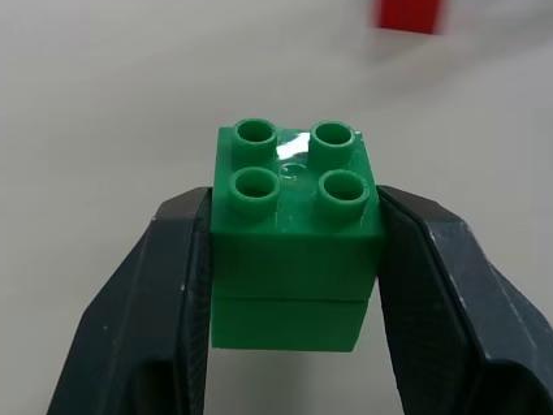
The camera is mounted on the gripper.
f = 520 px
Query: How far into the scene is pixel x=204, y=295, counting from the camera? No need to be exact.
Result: Close to 8 centimetres.
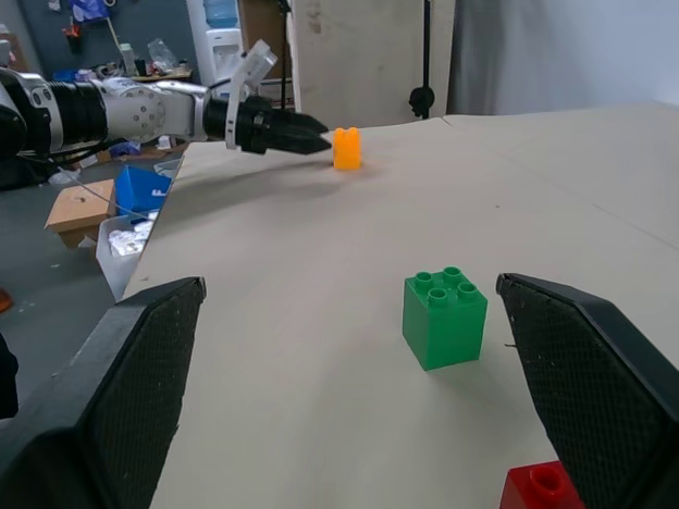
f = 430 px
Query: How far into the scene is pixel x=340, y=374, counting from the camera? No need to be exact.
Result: Close to 22 centimetres.
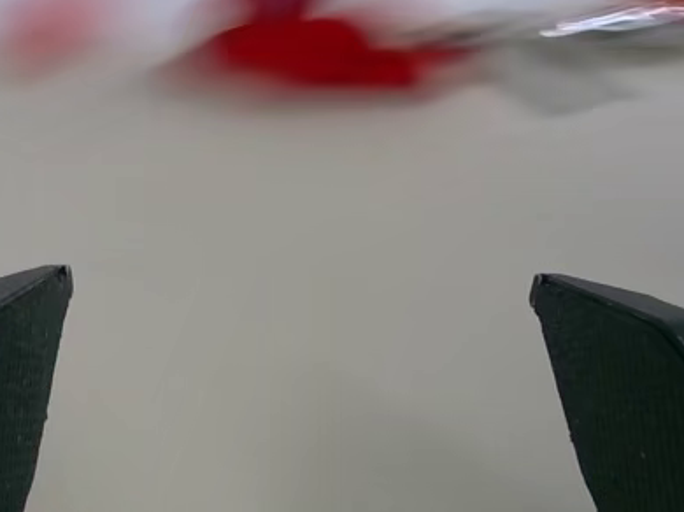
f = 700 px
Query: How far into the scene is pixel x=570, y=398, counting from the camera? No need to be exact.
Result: Close to 10 centimetres.
